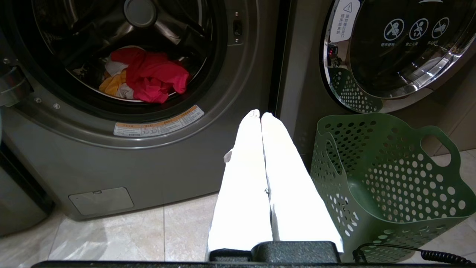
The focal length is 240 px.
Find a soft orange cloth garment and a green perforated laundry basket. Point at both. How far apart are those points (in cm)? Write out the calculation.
Soft orange cloth garment: at (109, 86), depth ≈ 71.6 cm
Green perforated laundry basket: at (399, 198), depth ≈ 73.7 cm
Difference across the image ≈ 93.6 cm
Depth difference = 73.7 - 71.6 = 2.1 cm
Distance = √(difference across the image² + depth difference²) = √(93.6² + 2.1²) = 93.6 cm
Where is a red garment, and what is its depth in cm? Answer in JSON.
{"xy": [156, 75], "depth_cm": 69.1}
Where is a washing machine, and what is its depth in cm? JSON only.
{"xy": [376, 51], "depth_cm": 63.8}
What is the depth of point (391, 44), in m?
0.64
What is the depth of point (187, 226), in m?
0.79
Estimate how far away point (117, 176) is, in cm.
69.3
